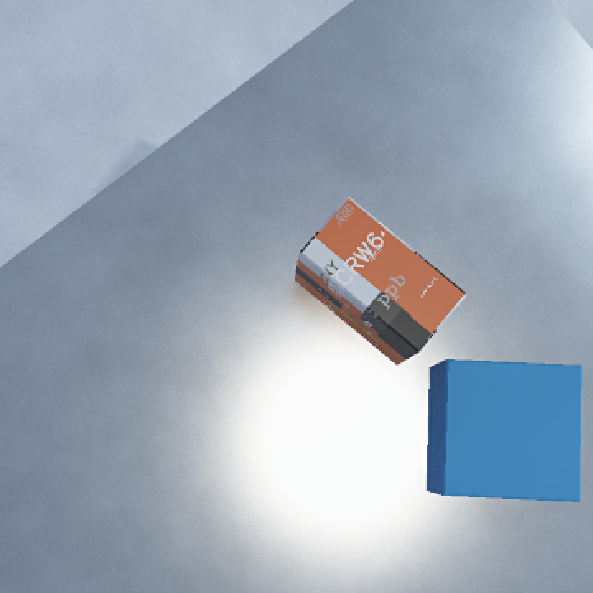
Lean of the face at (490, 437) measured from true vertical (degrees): 90 deg
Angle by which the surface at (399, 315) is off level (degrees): 0 deg
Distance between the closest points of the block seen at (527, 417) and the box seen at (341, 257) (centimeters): 1.0 cm
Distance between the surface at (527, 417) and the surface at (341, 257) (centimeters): 8.9 cm
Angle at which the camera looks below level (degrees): 83 deg
